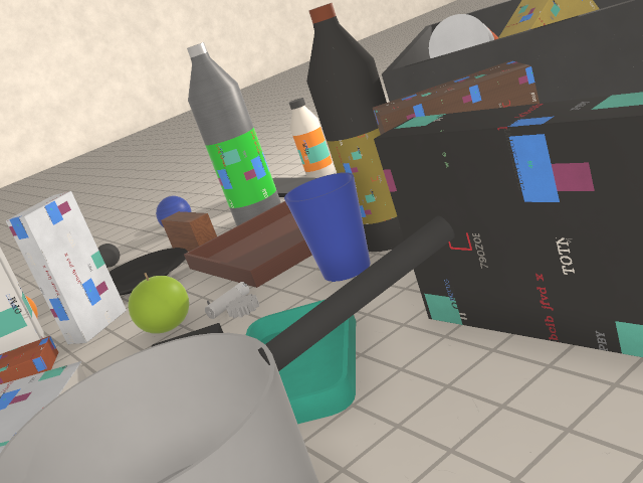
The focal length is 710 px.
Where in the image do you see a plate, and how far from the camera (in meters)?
(148,265), 1.194 meters

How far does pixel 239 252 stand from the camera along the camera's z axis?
110.5 cm

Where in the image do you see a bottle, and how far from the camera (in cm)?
[352, 121], 86.3 cm

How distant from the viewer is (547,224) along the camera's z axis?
0.55m

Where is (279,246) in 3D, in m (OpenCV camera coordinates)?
(-0.063, 0.007, 1.069)

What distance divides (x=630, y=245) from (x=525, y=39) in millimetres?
339

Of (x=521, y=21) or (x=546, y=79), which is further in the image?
(x=521, y=21)

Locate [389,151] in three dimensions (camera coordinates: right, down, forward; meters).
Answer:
(0.062, -0.082, 0.644)

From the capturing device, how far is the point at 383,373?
25.45 inches

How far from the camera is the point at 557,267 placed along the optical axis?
566 mm

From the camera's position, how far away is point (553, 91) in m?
0.78

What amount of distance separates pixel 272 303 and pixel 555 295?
1.291ft

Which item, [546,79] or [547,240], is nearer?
[547,240]

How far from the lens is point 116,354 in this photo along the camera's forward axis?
892mm

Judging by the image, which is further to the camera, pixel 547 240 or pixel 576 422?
pixel 547 240

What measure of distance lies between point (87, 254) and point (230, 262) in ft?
0.68

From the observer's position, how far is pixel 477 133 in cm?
56.2

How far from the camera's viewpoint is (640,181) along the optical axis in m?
0.48

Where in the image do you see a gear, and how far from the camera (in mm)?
[242,306], 872 mm

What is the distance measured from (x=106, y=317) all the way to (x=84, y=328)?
0.139 ft
